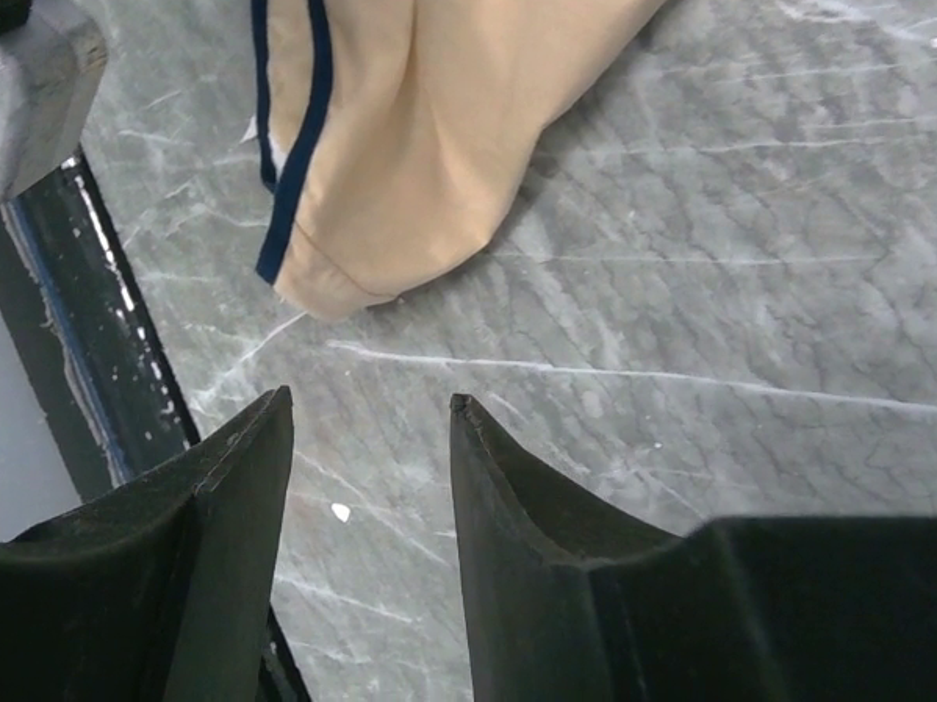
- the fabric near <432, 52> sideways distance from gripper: right: 1.9 cm
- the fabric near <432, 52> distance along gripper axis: 13.3 cm
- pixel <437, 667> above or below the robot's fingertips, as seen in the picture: below
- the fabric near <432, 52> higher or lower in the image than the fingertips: higher
